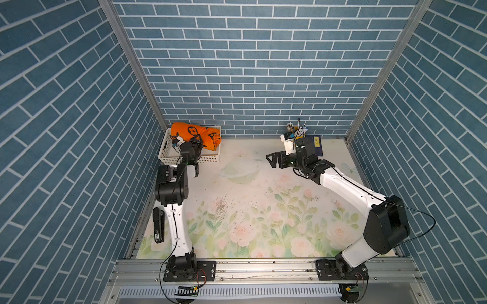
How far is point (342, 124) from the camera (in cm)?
119.3
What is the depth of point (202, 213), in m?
0.91
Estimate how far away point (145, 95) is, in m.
0.99
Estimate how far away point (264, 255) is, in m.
0.80
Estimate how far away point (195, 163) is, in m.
0.90
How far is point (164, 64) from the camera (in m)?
0.90
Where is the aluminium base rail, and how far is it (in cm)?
(123, 271), 76.1 cm
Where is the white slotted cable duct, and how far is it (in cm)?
(235, 291), 71.0 cm
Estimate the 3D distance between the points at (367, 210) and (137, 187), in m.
0.96
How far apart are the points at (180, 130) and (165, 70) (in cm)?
29.8
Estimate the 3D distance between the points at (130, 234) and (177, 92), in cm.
73.9
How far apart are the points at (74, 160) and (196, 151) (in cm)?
46.2
